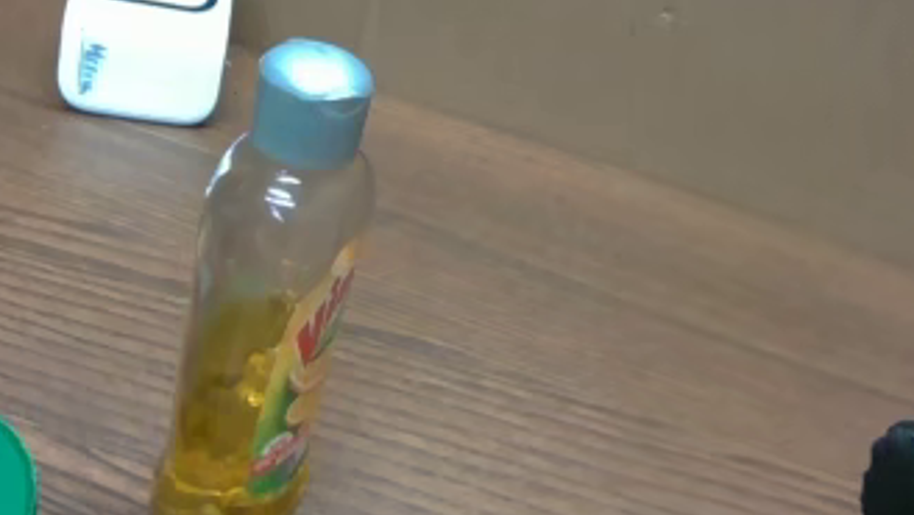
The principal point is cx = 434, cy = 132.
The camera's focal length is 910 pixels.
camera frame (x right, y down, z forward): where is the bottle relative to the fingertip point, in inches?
-1.5, -0.8, 5.7
